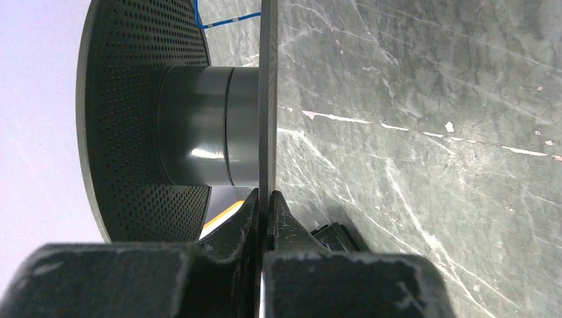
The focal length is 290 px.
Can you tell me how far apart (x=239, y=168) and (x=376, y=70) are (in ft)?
0.563

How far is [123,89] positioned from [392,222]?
29.2 cm

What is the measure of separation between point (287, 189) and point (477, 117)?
0.306 meters

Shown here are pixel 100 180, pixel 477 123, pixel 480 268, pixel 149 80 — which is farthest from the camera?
pixel 480 268

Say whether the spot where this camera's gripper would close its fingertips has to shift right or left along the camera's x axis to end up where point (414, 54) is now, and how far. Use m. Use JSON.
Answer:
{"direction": "right", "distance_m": 0.113}

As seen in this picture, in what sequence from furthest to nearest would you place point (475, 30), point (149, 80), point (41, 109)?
1. point (41, 109)
2. point (475, 30)
3. point (149, 80)

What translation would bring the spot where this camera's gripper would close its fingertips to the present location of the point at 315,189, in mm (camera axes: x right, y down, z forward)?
(57, 23, 259)

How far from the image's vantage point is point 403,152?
0.888 ft

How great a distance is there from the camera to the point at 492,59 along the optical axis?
18.8cm

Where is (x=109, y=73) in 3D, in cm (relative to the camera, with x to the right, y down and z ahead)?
(-6.8, -3.4, 11.2)

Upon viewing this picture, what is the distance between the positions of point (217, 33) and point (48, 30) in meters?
0.238

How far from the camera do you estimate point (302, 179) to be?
425 mm

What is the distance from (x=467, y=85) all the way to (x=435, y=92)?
23 millimetres

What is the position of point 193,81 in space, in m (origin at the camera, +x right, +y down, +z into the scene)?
(-0.047, -0.043, 0.154)

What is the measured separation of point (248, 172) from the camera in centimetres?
16.2

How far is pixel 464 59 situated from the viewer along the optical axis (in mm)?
201

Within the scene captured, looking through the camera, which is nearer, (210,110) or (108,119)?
(108,119)

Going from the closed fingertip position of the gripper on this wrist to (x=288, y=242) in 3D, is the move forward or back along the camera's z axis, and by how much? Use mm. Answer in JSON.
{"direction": "back", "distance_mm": 68}

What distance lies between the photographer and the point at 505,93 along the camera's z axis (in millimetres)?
191

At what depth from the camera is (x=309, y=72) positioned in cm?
32.8

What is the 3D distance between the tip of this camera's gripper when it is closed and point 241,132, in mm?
36

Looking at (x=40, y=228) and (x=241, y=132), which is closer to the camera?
(x=241, y=132)

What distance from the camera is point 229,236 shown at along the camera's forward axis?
3.38 inches

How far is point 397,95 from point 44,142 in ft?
1.649

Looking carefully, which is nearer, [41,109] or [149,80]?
[149,80]

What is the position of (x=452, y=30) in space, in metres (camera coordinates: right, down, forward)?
(0.122, -0.092, 0.200)

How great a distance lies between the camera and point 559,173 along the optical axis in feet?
0.607
